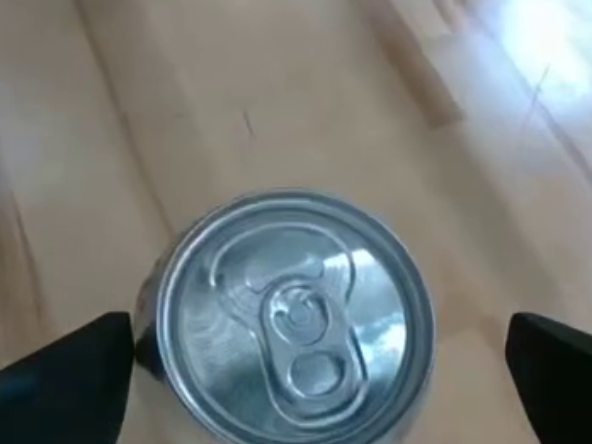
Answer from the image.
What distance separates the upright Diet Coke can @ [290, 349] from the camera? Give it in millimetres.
102 mm
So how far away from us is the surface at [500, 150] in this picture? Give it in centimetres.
28.7 cm
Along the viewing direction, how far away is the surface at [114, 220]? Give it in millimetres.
233 mm
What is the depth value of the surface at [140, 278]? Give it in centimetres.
22.5 cm
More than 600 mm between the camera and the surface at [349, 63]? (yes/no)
no
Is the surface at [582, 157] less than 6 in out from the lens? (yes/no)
no
